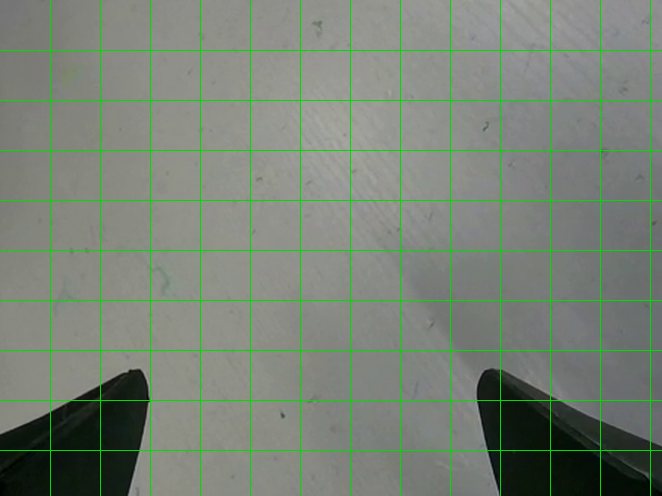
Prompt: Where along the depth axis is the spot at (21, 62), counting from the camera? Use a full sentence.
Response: The distance between the lens and the spot at (21, 62) is 36.2 cm.

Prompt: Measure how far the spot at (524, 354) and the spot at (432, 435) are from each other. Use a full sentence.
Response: Going straight from the spot at (524, 354) to the spot at (432, 435) covers 5.0 cm.

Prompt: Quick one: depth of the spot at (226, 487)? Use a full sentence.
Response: As far as I can tell, the spot at (226, 487) is 28.2 cm from the camera.

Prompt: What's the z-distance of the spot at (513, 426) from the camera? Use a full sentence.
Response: The image puts the spot at (513, 426) at a depth of 12.3 cm.

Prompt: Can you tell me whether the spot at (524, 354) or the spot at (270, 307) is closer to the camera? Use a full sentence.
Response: Of the spot at (524, 354) and the spot at (270, 307), the camera is closer to the spot at (524, 354).

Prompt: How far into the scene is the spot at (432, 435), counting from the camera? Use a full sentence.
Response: The spot at (432, 435) has a depth from the camera of 22.2 cm.

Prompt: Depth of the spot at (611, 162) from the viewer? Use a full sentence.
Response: Along the camera's viewing axis, the spot at (611, 162) is 18.7 cm out.

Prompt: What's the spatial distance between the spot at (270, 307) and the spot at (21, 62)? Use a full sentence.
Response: The vector from the spot at (270, 307) to the spot at (21, 62) has a length of 24.3 cm.

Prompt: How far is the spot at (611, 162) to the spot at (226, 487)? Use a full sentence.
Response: From the spot at (611, 162) to the spot at (226, 487) it is 22.6 cm.

